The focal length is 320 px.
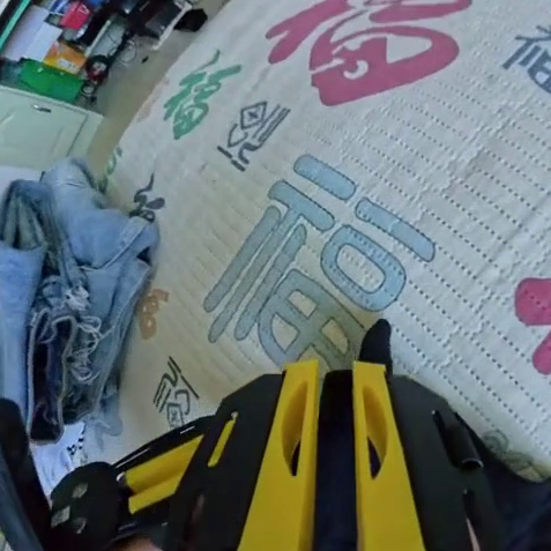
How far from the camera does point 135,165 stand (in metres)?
0.447

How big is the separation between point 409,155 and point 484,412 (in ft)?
0.624

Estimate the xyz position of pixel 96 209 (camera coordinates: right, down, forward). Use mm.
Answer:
(-191, -79, 332)

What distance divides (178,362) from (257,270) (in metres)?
0.134

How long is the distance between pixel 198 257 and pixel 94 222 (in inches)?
4.64

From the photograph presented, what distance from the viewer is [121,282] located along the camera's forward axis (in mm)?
336

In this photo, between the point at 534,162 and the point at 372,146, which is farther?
the point at 372,146

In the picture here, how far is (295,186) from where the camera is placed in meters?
0.280

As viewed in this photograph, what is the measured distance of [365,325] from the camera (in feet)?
0.732

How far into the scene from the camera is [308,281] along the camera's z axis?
256mm

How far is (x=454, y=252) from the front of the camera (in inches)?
7.74

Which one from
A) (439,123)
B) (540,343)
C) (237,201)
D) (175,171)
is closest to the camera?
(540,343)

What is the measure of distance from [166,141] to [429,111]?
0.315 meters

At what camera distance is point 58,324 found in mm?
317

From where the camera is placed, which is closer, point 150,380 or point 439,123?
point 439,123

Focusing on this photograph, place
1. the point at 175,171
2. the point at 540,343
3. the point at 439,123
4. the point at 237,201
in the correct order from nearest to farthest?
the point at 540,343
the point at 439,123
the point at 237,201
the point at 175,171

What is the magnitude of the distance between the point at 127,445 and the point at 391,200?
0.440 m

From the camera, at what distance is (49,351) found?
0.311 metres

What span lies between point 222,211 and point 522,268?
261 millimetres

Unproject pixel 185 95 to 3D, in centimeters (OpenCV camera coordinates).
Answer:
(-12.5, -24.5, 41.4)

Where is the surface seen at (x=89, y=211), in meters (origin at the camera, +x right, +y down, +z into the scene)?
(-0.196, -0.076, 0.326)

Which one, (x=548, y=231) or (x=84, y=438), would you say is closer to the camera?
(x=548, y=231)

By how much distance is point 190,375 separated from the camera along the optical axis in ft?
1.045
